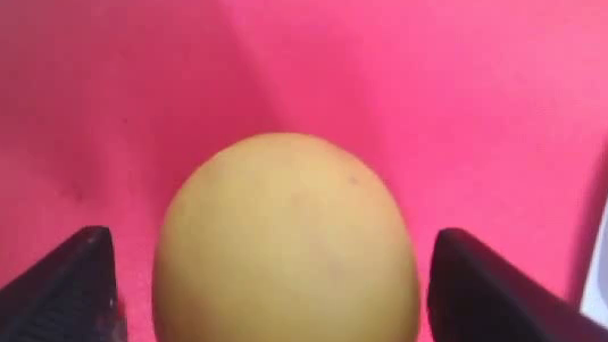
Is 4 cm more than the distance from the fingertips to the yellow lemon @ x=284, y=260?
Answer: yes
